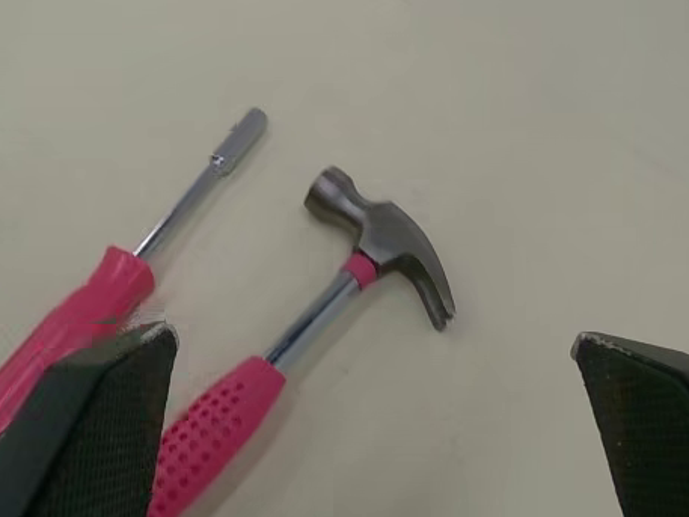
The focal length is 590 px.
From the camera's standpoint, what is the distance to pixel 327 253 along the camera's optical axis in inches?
8.96

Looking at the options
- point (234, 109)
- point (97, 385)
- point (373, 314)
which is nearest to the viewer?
point (97, 385)

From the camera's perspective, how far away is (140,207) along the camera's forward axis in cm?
22.5

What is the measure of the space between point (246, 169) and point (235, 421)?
4.20 inches

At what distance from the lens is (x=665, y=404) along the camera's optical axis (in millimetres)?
75

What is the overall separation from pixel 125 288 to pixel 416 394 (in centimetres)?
10.5

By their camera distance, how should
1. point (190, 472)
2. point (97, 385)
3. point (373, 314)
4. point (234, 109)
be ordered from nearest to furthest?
point (97, 385) < point (190, 472) < point (373, 314) < point (234, 109)

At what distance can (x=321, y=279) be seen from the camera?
0.222 metres

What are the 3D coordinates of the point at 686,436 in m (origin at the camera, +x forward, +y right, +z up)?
(0.070, 0.041, -0.022)

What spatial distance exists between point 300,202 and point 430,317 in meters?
0.069

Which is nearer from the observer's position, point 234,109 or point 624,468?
point 624,468

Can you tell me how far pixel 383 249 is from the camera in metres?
0.219

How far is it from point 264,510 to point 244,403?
33 millimetres

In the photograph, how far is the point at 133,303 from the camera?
197 millimetres

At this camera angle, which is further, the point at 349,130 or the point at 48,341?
the point at 349,130

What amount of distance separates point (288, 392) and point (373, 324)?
4.0 centimetres

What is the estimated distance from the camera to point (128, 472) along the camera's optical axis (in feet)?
0.247

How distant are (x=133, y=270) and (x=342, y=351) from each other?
0.077 meters

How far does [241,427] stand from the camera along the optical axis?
0.177 m

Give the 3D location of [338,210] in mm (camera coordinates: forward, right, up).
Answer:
(229, -3, 18)

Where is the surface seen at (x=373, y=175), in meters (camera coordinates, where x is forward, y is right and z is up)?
(0.249, 0.012, 0.034)

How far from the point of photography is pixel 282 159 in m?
0.247
